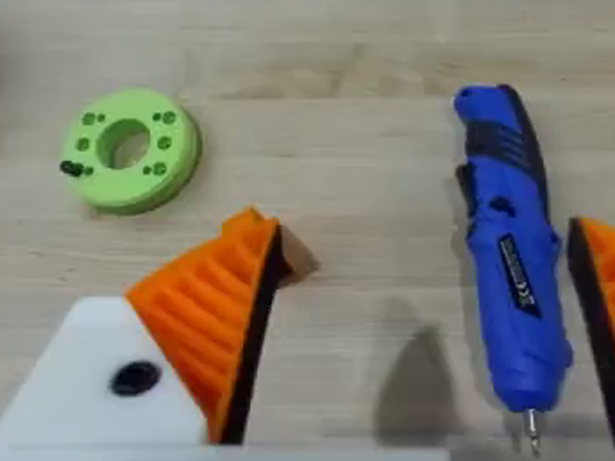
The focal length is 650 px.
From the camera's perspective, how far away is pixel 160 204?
46.7 cm

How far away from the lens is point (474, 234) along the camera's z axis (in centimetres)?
37.9

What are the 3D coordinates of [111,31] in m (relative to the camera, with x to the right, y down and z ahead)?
(-0.148, -0.154, 0.526)

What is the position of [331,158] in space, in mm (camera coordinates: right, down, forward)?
(17, -50, 453)

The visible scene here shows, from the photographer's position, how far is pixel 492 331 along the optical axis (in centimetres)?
35.6

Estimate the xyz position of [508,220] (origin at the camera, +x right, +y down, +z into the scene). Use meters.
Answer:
(0.118, -0.005, 0.371)

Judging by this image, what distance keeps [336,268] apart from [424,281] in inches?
2.26

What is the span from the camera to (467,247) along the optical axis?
1.263ft

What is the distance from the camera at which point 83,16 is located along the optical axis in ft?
1.758

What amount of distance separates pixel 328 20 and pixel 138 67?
0.478 ft

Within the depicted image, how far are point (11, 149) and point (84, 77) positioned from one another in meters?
0.073

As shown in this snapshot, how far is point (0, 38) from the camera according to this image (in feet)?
1.791

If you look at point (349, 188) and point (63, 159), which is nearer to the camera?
point (349, 188)

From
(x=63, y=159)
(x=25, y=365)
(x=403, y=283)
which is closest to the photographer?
(x=403, y=283)

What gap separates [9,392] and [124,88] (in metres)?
0.219

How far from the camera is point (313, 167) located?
454 mm

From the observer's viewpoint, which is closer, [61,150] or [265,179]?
[265,179]

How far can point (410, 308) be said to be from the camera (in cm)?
40.9

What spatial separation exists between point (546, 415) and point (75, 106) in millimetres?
392

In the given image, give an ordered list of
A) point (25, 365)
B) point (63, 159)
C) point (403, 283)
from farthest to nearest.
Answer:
1. point (63, 159)
2. point (25, 365)
3. point (403, 283)

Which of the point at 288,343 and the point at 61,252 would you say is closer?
the point at 288,343

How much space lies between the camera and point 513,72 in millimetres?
441

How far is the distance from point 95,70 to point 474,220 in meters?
0.311
